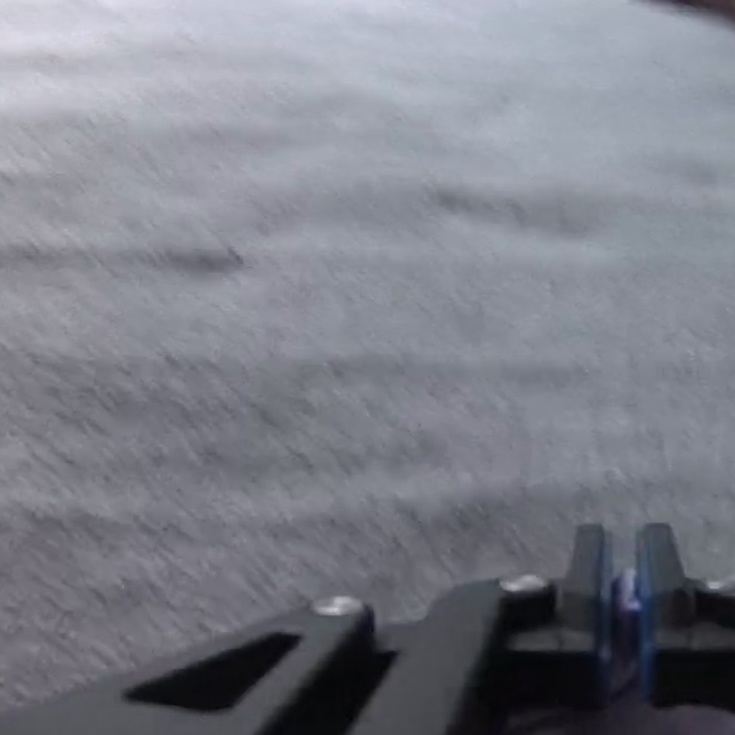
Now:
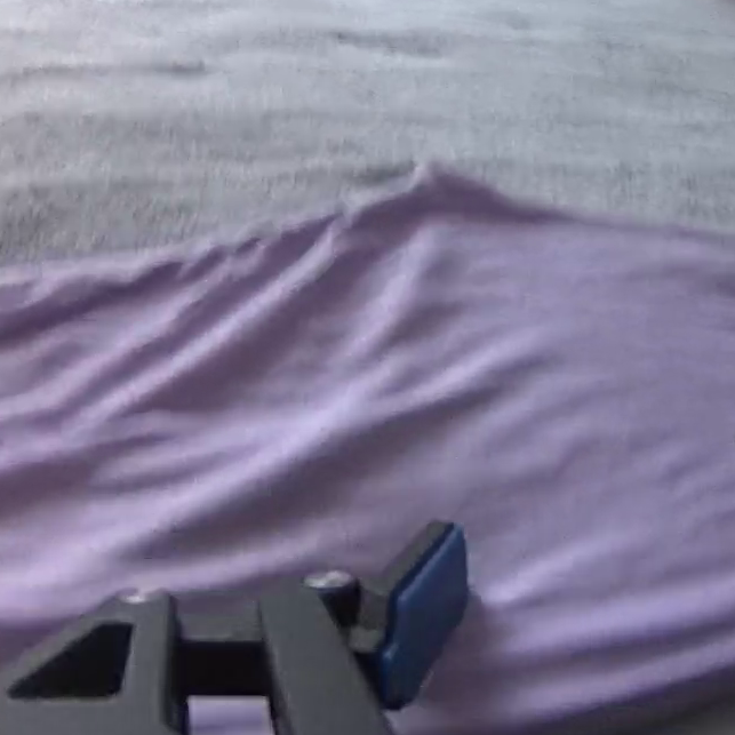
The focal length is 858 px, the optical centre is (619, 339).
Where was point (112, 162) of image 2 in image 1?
[43, 468]
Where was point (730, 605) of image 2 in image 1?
out of view
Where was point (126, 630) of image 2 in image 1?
on the gripper
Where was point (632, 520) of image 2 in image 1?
out of view
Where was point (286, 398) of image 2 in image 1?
out of view
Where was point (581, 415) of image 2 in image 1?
out of view
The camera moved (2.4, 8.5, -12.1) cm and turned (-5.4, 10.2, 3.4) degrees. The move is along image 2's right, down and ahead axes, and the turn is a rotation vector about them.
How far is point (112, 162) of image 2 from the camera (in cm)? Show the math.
In image 1: (43, 468)
Lens distortion: too large to triangulate
Depth ~ 25.6 cm
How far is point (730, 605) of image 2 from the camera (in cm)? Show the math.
In image 1: out of view, so can't triangulate
Depth ~ 17.0 cm
